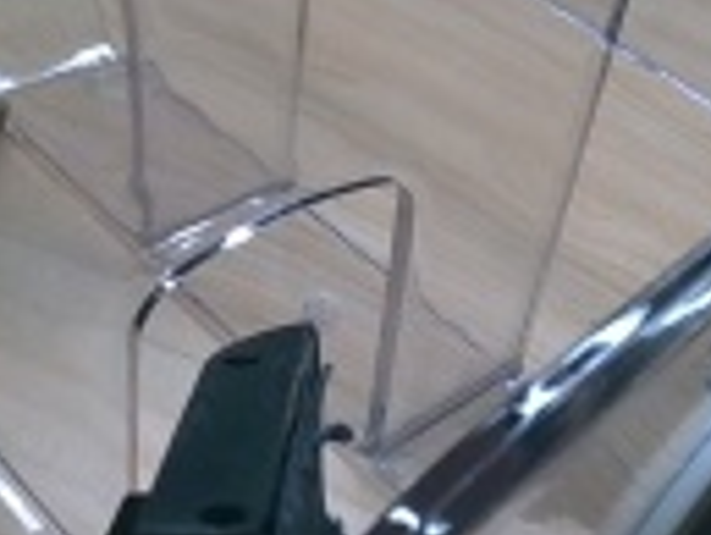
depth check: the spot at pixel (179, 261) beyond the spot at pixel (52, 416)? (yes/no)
yes

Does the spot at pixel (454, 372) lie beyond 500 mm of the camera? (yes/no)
no

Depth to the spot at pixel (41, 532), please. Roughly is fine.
219 mm

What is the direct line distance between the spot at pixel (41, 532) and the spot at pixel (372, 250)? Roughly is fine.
106 mm

